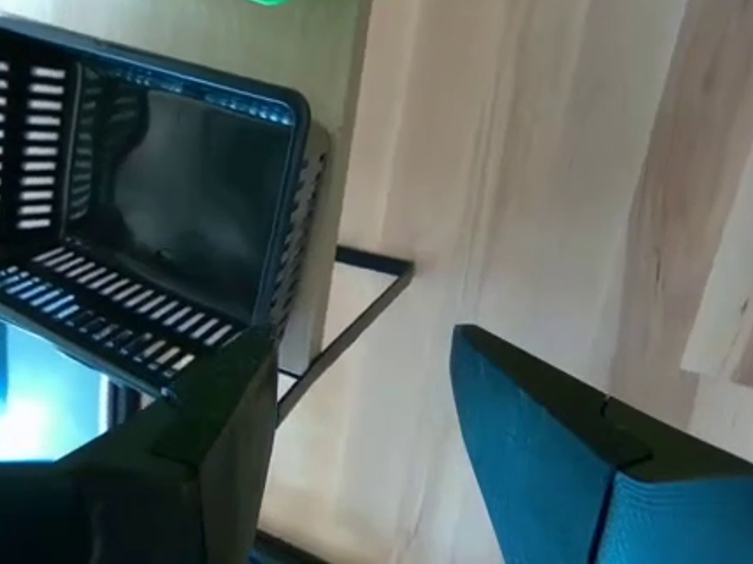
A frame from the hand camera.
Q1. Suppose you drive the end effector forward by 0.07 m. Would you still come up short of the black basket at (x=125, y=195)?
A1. yes

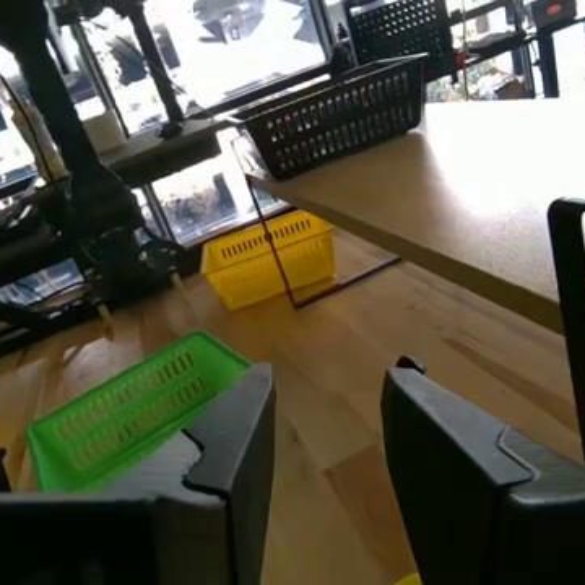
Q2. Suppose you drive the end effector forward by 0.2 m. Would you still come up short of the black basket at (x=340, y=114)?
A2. yes

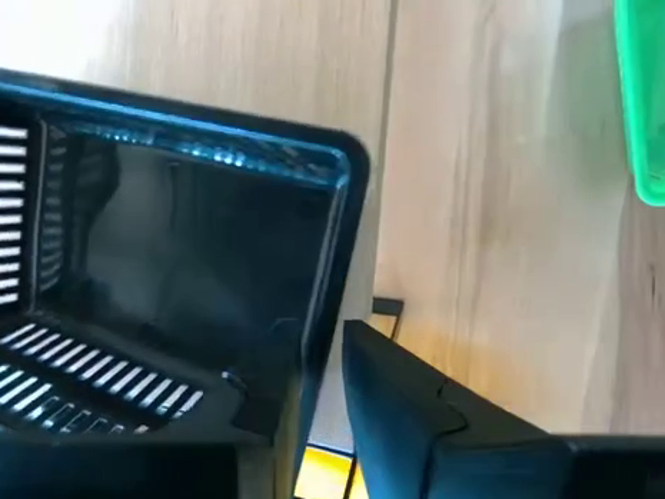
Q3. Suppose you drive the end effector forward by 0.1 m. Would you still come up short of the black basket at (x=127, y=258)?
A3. no

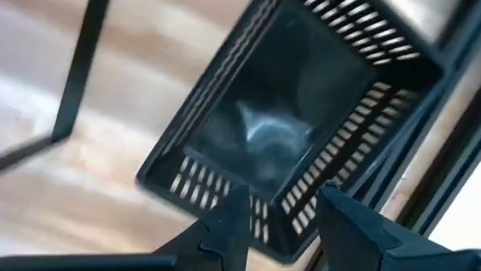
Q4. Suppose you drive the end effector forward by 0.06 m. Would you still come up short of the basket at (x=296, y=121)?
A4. yes

